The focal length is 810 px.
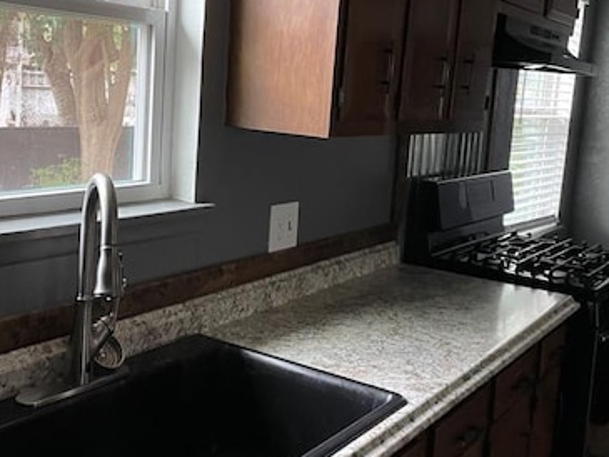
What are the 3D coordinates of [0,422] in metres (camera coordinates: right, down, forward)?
(-0.51, 0.32, 1.36)

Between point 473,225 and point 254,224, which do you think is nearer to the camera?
point 254,224

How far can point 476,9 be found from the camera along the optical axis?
7.88 feet

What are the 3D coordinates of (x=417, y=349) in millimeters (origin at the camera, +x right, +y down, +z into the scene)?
(263, 281, 1934)

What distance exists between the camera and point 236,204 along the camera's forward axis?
2065 millimetres

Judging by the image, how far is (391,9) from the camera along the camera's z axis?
2.00 meters

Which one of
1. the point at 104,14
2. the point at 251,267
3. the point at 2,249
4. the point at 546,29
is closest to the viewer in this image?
the point at 2,249

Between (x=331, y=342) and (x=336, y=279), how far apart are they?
579 millimetres

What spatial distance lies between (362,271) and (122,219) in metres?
1.12

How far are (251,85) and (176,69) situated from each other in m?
0.18

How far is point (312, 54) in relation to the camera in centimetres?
184

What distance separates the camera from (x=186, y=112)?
1.92m

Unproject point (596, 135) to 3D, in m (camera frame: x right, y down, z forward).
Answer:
(1.70, -0.54, 4.79)

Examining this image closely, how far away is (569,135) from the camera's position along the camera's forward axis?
187 inches

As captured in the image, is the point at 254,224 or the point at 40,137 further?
the point at 254,224

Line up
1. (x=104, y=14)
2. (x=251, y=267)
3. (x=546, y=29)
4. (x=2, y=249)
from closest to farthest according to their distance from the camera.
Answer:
(x=2, y=249) < (x=104, y=14) < (x=251, y=267) < (x=546, y=29)

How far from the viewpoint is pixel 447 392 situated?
1.71m

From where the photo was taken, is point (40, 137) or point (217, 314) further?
point (217, 314)

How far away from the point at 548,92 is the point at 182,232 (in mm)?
3011

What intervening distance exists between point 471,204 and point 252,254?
4.22 feet

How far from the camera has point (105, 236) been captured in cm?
143

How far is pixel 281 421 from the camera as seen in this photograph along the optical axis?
1.75 meters

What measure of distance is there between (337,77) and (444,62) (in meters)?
0.55
